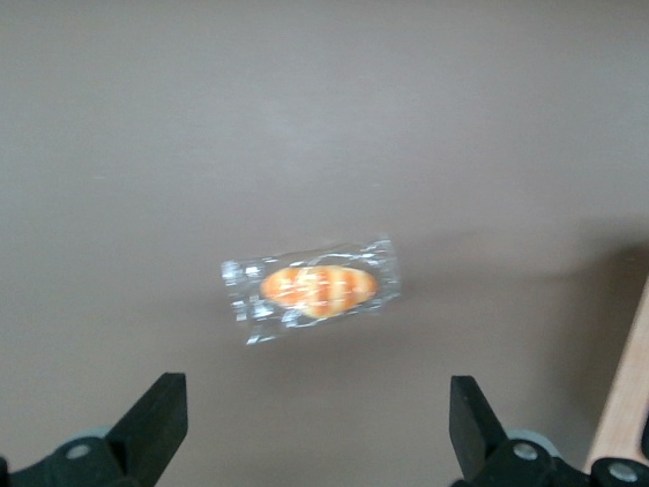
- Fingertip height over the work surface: 391 mm
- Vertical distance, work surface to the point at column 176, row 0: 0 mm
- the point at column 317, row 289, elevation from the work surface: 18 mm
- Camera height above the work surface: 551 mm
